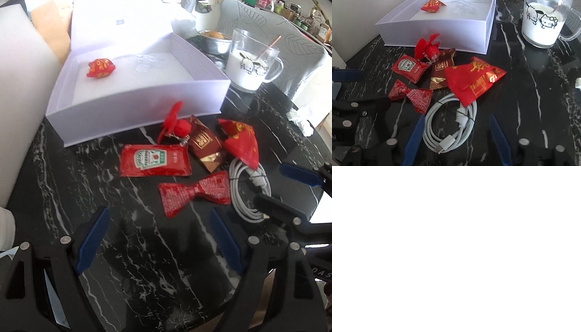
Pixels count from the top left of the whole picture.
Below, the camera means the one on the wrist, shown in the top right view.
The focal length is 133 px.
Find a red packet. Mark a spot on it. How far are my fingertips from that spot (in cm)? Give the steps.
Where the fingertips would meet: at (458, 116), depth ~ 12.9 cm
Red packet: at (473, 80), depth ~ 14.8 cm
Forward = object depth - fingertip depth = 14.8 - 12.9 = 1.9 cm
Right of the fingertips ~ 1.7 cm
Down from the fingertips ~ -3.7 cm
Distance = sqrt(forward**2 + right**2 + down**2) = sqrt(1.9**2 + 1.7**2 + (-3.7)**2) = 4.5 cm
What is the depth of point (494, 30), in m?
0.25
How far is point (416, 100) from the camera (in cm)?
15.8
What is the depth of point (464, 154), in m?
0.12
